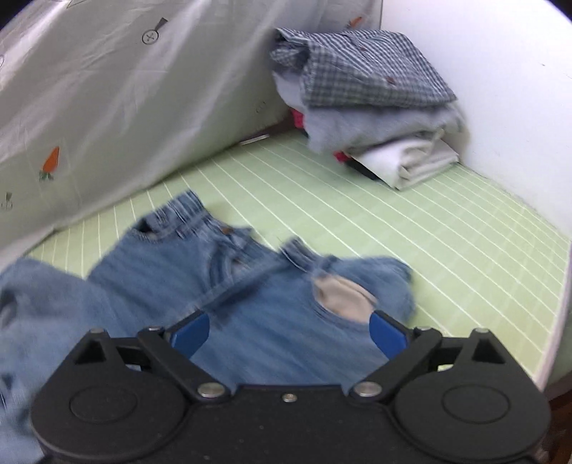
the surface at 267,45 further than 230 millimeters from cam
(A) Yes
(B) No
(A)
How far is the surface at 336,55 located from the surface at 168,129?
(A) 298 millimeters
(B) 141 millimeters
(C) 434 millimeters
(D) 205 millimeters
(A)
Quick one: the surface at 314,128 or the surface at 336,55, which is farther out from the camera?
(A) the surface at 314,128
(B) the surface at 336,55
(A)
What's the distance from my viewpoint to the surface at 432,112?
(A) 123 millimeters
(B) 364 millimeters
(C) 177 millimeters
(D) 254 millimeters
(B)
